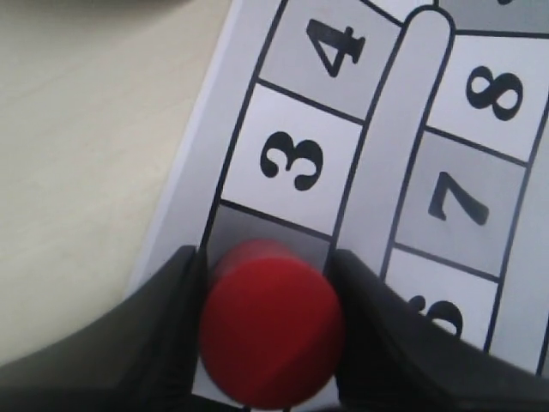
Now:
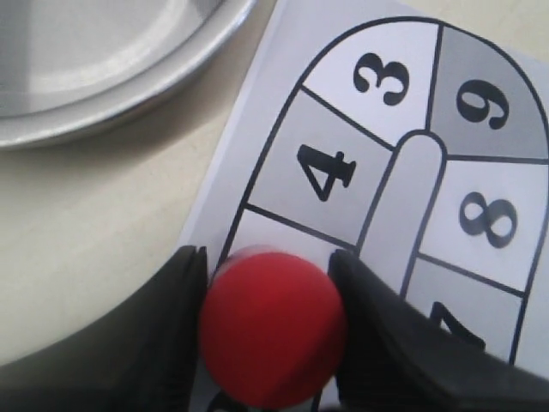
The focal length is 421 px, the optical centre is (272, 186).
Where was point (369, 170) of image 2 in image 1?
[377, 45]
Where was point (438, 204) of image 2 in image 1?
[445, 78]
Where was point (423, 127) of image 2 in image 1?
[431, 3]
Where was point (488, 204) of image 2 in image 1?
[494, 78]
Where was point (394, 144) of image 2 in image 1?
[402, 20]
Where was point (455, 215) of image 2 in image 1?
[462, 91]
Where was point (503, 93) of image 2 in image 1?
out of view
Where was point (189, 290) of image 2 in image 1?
on the gripper
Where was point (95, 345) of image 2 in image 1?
on the gripper
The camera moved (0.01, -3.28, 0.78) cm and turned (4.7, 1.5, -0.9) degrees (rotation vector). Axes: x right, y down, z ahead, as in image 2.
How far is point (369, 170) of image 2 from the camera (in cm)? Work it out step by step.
Same point in image 1: (377, 45)
Lens distortion: small
With the camera's turn undone = (377, 45) rotated by (-4.7, -1.5, 0.9) degrees = (365, 85)
Disparity in y = 85 − 170 = -85 px
Pixels from centre = 85 − 186 = -101 px
Depth = (focal length × move down − pixels from centre × move ahead) / disparity = (421 × (-3.28) − (-101) × 0.78) / (-85) = (-1380.88 − (-78.78)) / (-85) = -1302.1 / (-85) = 15.3 cm
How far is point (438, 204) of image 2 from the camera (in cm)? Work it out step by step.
Same point in image 1: (445, 78)
Lens distortion: small
With the camera's turn undone = (445, 78) rotated by (-4.7, -1.5, 0.9) degrees = (431, 118)
Disparity in y = 118 − 204 = -86 px
Pixels from centre = 118 − 186 = -68 px
Depth = (focal length × move down − pixels from centre × move ahead) / disparity = (421 × (-3.28) − (-68) × 0.78) / (-86) = (-1380.88 − (-53.04)) / (-86) = -1327.84 / (-86) = 15.4 cm
